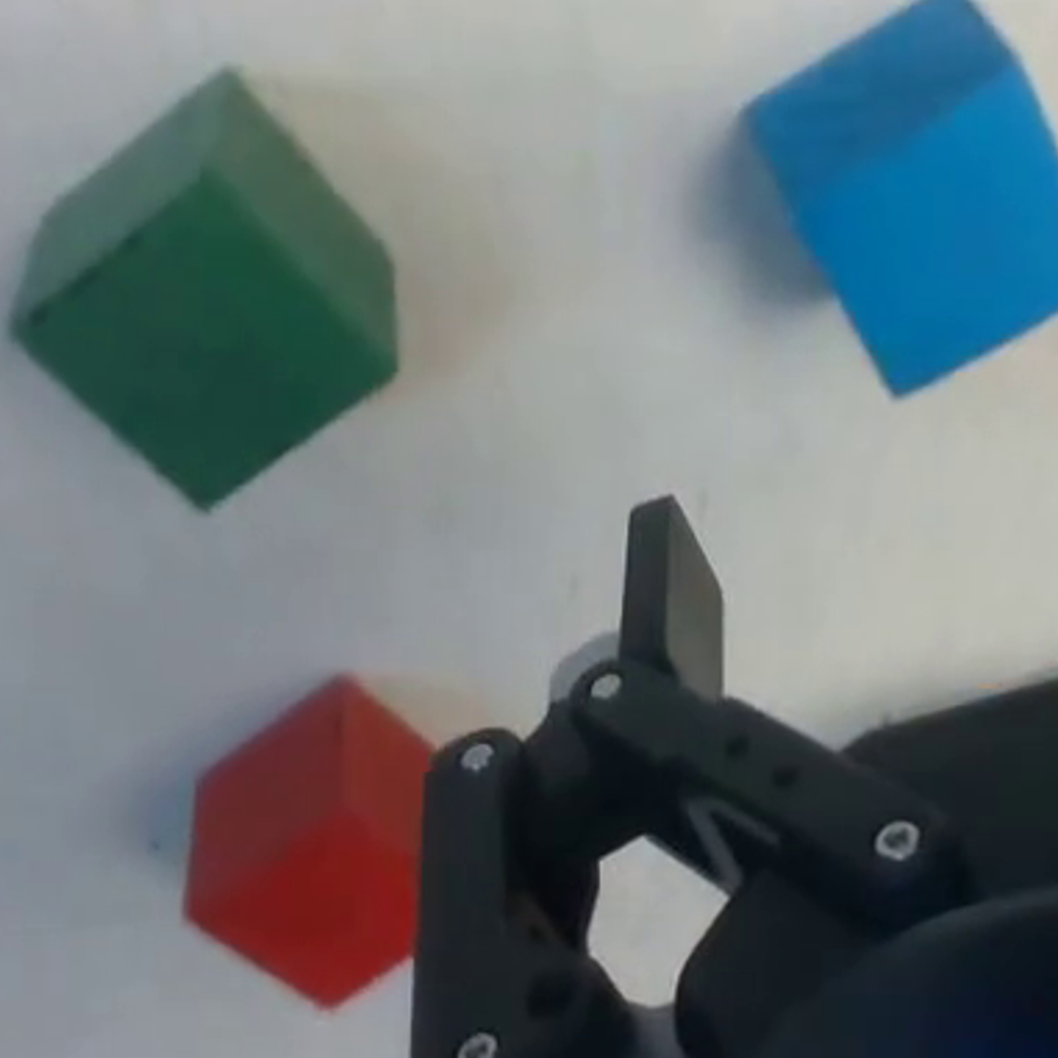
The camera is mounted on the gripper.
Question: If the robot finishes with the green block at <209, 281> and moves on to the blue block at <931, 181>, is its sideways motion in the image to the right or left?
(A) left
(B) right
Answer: B

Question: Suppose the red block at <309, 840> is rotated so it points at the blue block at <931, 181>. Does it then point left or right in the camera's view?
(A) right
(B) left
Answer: A

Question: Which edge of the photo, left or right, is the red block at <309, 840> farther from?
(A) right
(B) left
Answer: A

